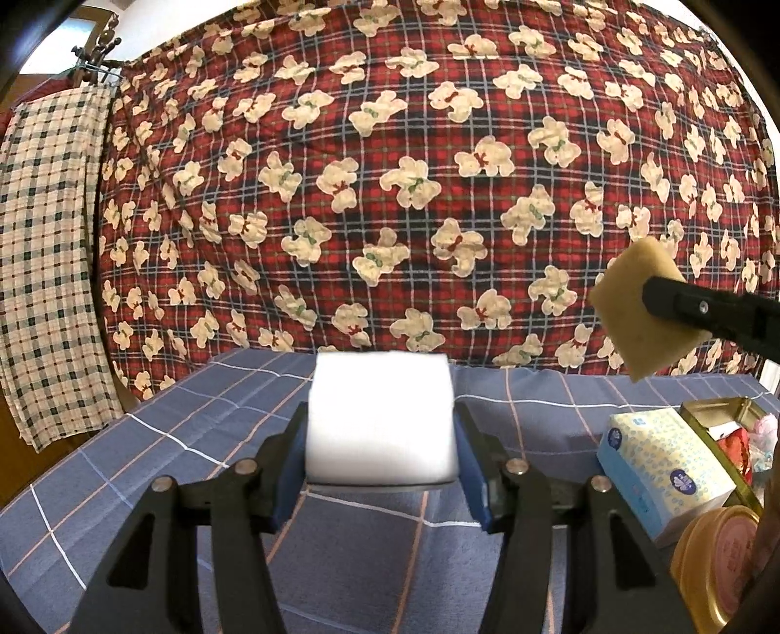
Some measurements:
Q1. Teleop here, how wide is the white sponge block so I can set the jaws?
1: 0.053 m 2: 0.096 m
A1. 1

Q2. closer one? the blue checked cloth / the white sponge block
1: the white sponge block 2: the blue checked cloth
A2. 1

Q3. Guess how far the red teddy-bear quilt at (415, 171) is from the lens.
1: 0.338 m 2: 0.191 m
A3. 1

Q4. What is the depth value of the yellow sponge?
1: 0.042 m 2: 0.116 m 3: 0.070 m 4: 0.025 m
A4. 2

